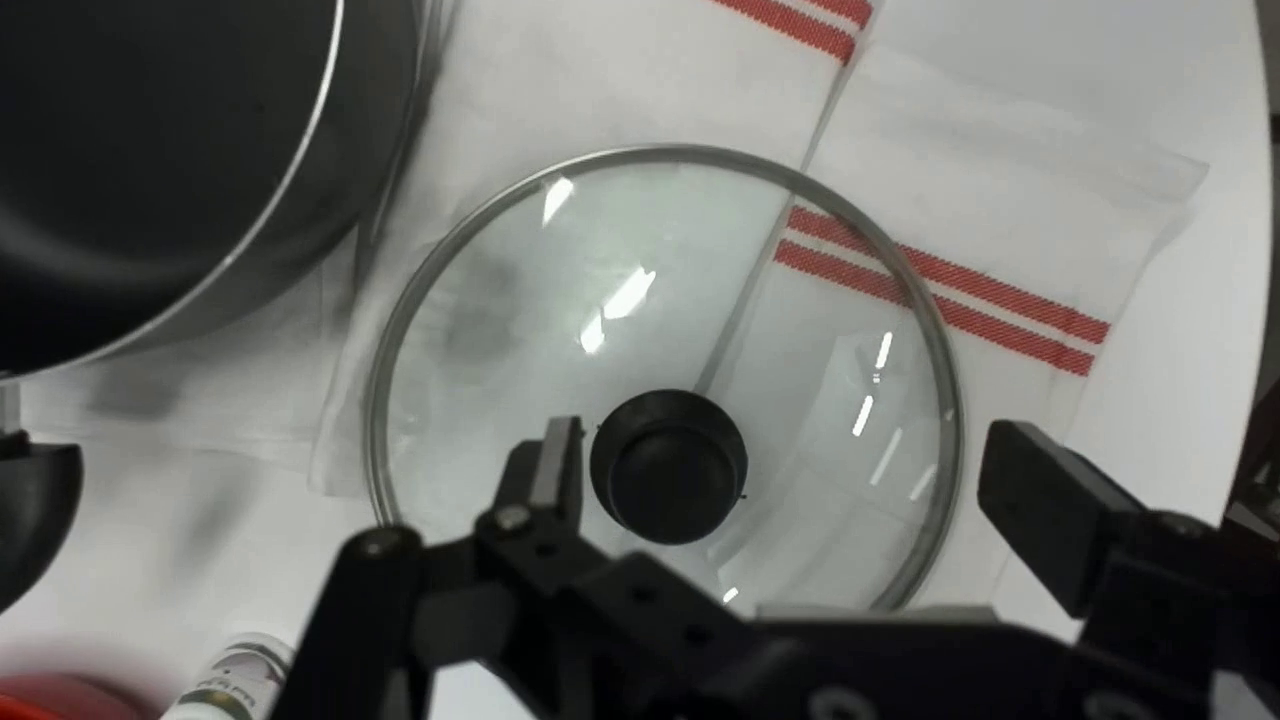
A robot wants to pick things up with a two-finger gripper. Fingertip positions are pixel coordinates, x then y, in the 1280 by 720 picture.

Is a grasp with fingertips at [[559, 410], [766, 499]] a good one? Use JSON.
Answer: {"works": true}

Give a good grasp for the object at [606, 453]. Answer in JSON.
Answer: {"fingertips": [[573, 457], [771, 445]]}

